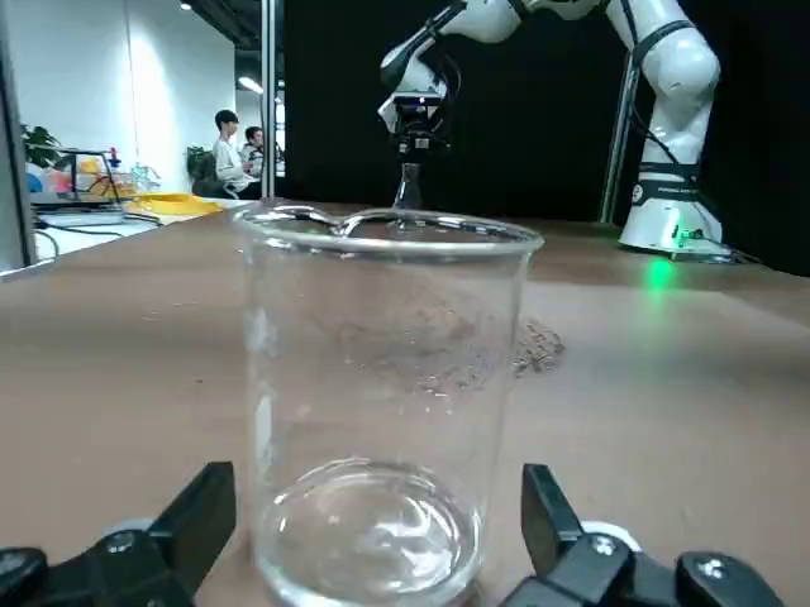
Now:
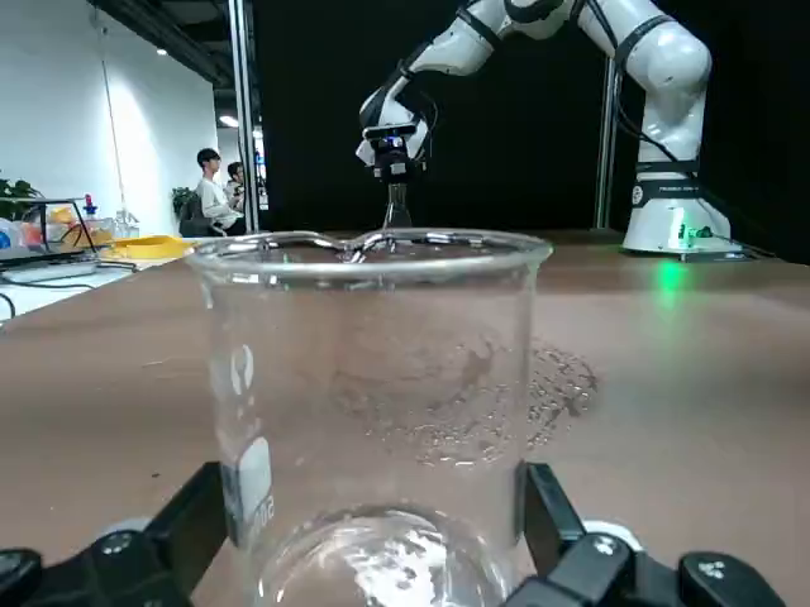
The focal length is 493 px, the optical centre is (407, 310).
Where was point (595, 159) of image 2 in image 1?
[606, 155]
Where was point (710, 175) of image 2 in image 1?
[708, 180]
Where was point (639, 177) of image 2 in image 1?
[641, 177]
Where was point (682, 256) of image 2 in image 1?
[673, 254]
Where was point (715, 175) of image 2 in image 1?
[713, 181]
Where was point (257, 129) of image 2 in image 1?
[279, 95]
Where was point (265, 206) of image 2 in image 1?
[281, 173]
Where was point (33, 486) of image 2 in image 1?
[106, 381]
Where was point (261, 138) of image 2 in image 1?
[283, 104]
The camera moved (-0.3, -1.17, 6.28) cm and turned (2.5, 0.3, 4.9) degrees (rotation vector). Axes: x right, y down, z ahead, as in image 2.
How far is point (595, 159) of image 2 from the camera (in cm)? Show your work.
In image 1: (606, 155)
Lens distortion: small
With the camera's turn undone = (606, 155) rotated by (-2.5, -0.3, -4.9) degrees = (588, 163)
Disparity in x = 588 - 595 = -7 px, too small to triangulate
Estimated depth: about 161.1 cm
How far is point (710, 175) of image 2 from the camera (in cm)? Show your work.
In image 1: (708, 180)
Lens distortion: small
With the camera's turn undone = (708, 180) rotated by (-2.5, -0.3, -4.9) degrees = (690, 178)
Disparity in x = 690 - 710 = -20 px
Pixels from centre = 690 - 407 = 283 px
Depth = (focal length * move right - pixels from centre * move ahead) / disparity = (493 * (-0.3) - 283 * 6.28) / (-20) = (-147.9 - 1777.24) / (-20) = -1925.14 / (-20) = 96.3 cm
